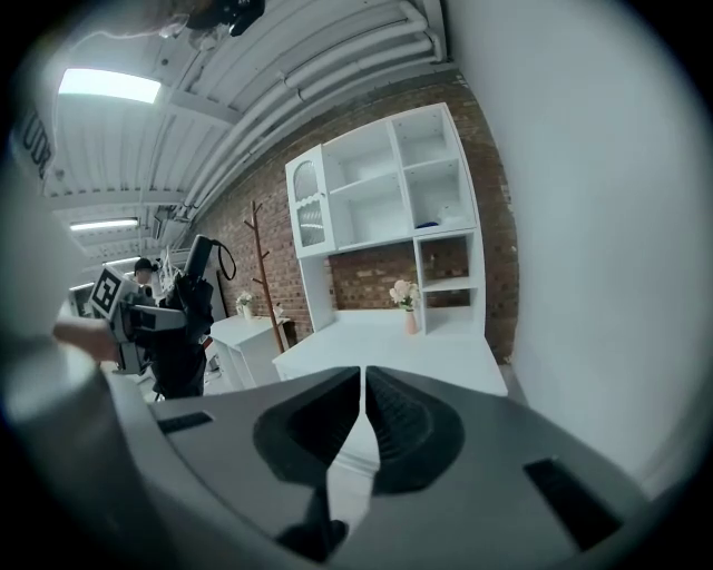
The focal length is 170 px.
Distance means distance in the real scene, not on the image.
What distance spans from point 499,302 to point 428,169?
2.944 ft

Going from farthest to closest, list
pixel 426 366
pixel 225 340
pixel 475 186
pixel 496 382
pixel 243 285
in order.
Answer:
pixel 243 285, pixel 225 340, pixel 475 186, pixel 426 366, pixel 496 382

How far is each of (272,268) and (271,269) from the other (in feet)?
0.084

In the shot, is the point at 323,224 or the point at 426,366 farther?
the point at 323,224

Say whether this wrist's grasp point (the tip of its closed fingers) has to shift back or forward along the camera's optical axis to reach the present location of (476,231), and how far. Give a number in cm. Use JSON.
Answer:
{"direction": "forward", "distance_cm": 51.8}

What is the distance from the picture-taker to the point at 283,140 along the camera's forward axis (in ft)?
4.291

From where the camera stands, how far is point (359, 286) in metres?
1.263

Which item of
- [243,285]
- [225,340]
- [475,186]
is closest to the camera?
[475,186]

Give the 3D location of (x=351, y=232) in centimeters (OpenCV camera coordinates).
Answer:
(-6.6, -35.5, 106.8)

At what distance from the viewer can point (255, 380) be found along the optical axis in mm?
1176

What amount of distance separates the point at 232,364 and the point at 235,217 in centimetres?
187.3

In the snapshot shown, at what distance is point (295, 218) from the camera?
976mm

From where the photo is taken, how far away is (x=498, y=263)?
859 mm

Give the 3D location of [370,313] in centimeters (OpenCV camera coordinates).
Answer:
(6.3, 19.3, 117.1)

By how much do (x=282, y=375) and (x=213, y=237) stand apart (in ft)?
9.184

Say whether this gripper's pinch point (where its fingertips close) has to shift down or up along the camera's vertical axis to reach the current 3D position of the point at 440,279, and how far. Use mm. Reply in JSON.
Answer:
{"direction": "up", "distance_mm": 90}

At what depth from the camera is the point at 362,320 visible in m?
1.184

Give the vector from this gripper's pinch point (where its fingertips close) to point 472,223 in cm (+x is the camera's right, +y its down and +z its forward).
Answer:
(48.8, -32.6, 51.6)

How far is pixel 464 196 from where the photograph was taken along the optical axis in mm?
678

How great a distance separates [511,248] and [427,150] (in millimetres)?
790

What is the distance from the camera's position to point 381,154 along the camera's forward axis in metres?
0.925

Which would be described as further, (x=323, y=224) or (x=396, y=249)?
(x=396, y=249)

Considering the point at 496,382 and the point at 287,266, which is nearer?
the point at 496,382

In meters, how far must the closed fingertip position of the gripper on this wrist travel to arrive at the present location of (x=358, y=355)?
0.716

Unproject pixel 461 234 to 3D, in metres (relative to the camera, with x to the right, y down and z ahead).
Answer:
(0.473, -0.245, 0.705)

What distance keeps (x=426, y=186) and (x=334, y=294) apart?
1.018 m

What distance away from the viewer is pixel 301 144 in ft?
4.048
